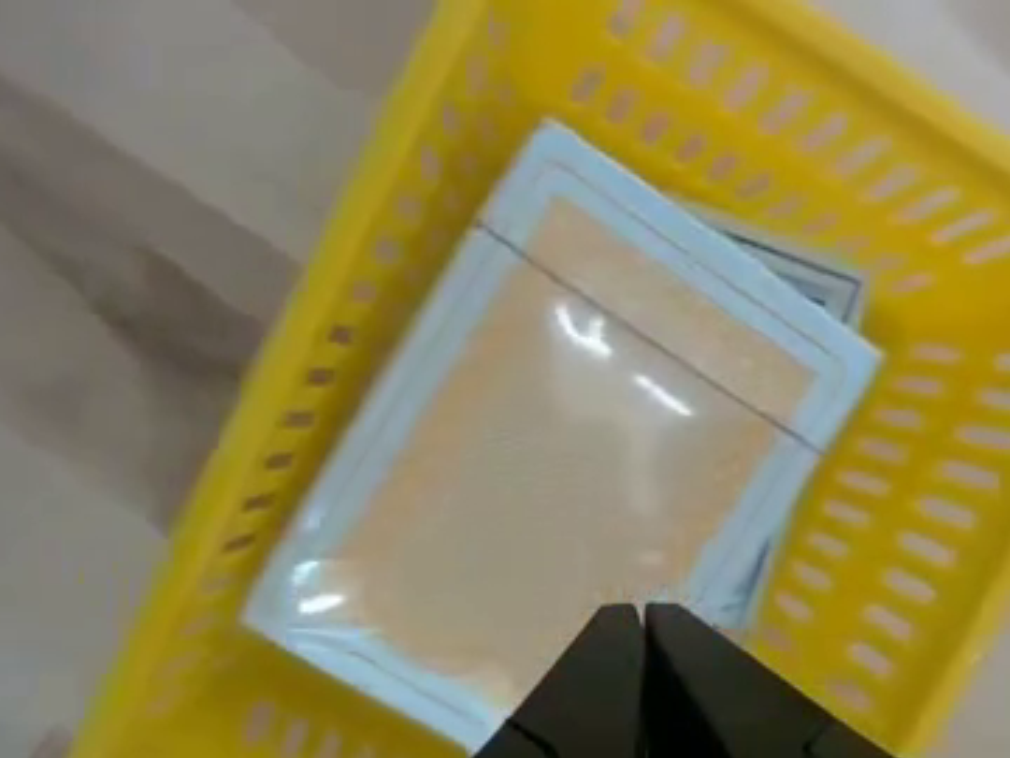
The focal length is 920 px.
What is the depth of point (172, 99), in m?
0.166
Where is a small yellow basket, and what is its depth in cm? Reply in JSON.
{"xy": [1000, 366], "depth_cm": 15.8}
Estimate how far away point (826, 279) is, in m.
0.167
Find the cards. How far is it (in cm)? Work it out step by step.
Location: (520, 481)
Endpoints: (422, 726), (725, 236)
Apparent size = √((725 - 422)² + (726 - 236)²) = 576 px
Physical size ≈ 9.2 cm
Depth = focal length × physical size / apparent size = 920 × 9.2 / 576 = 14.7 cm
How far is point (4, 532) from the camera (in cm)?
17.3
